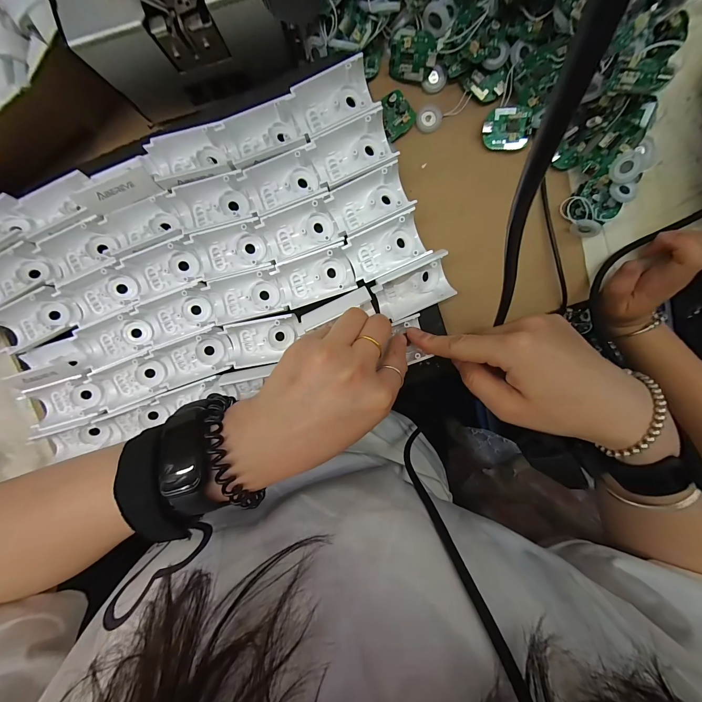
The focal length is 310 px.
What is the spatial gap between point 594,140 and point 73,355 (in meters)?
0.43

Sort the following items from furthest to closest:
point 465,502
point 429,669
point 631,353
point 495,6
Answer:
point 465,502 → point 631,353 → point 495,6 → point 429,669

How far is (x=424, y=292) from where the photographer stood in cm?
23.9

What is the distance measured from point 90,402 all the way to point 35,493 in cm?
8.6

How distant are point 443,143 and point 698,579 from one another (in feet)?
1.18

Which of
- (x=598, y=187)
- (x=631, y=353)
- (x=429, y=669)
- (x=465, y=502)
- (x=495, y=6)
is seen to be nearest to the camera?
(x=429, y=669)

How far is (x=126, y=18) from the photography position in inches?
6.76

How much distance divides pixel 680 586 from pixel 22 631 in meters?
0.39

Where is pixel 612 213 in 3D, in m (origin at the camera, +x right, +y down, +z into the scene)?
(0.204, -0.107, 0.239)

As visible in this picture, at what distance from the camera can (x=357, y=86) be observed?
0.713 feet

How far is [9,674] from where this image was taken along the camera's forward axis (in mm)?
156

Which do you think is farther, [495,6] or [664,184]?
[664,184]

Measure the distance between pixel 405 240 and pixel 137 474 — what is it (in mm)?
229

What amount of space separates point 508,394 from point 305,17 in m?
0.31

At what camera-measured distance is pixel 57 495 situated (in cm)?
19.2

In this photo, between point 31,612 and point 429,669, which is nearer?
point 429,669

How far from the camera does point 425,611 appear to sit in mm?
162

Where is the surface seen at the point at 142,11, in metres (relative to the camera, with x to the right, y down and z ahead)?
(-0.117, -0.191, 0.173)

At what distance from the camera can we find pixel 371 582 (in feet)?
0.57

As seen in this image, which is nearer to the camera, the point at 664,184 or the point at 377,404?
the point at 377,404

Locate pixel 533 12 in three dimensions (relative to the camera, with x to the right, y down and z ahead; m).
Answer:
(0.127, -0.235, 0.214)

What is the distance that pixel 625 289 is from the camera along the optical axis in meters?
0.25

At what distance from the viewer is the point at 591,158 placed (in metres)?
0.23
